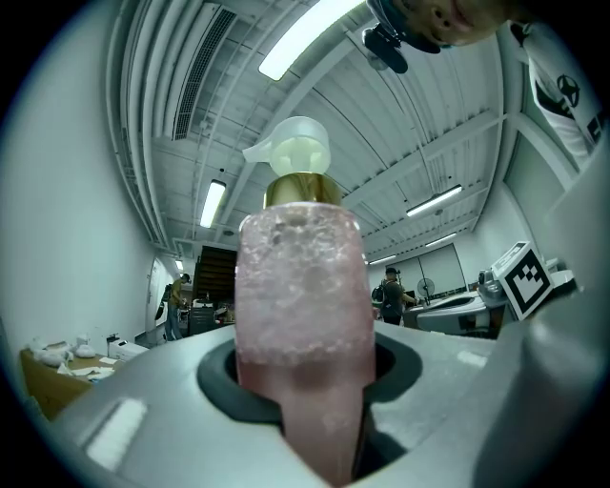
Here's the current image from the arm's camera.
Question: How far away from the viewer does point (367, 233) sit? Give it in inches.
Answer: It's 150.5 inches away.

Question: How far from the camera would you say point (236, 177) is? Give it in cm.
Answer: Point (236, 177) sits about 176.3 centimetres away.

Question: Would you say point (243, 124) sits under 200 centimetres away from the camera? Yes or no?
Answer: Yes.

